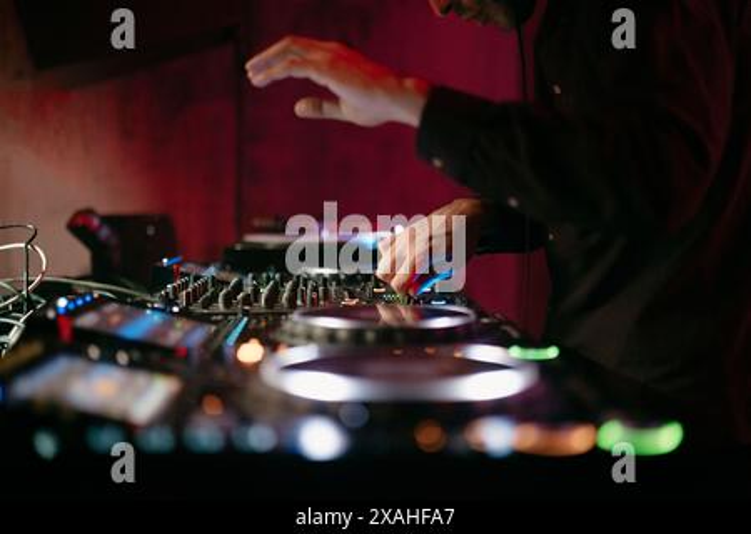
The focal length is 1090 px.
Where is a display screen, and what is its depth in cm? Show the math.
Pixel: (97, 389)
Edge pixels: (14, 381), (174, 397)
Size in the image = √((174 − 14)² + (397 − 381)²) = 161 px
Physical size ≈ 11.3 cm
Distance = focal length × physical size ÷ size in the image = 1090 × 11.3 ÷ 161 = 76.5 cm
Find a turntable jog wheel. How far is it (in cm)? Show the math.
Pixel: (398, 374)
Edge pixels: (261, 371), (534, 374)
Size in the image = √((534 − 261)² + (374 − 371)²) = 273 px
Physical size ≈ 20.3 cm
Distance = focal length × physical size ÷ size in the image = 1090 × 20.3 ÷ 273 = 81.1 cm
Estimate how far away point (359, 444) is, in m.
0.707
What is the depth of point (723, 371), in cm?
115.4
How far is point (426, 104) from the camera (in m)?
0.933
